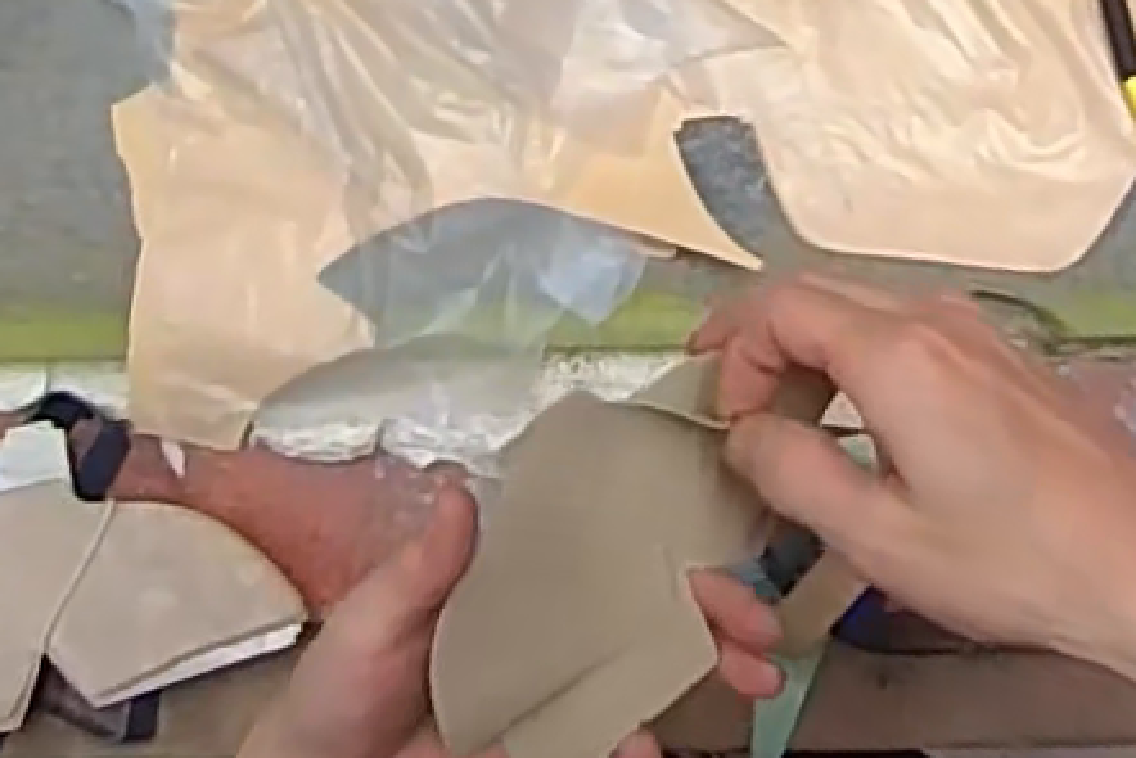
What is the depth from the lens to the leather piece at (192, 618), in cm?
55.2
